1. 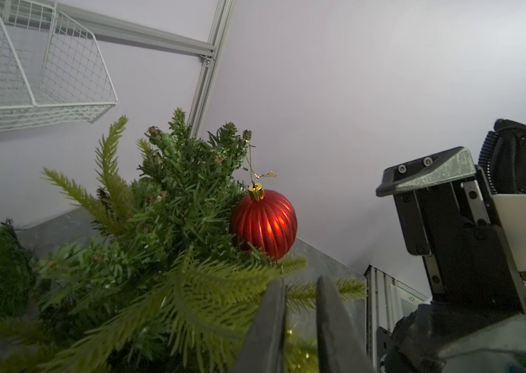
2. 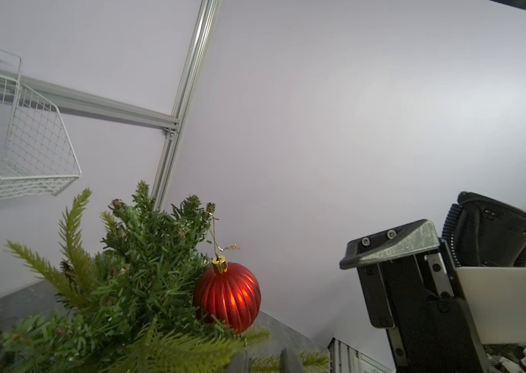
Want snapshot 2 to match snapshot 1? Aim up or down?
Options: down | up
down
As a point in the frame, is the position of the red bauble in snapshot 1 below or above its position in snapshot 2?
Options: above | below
above
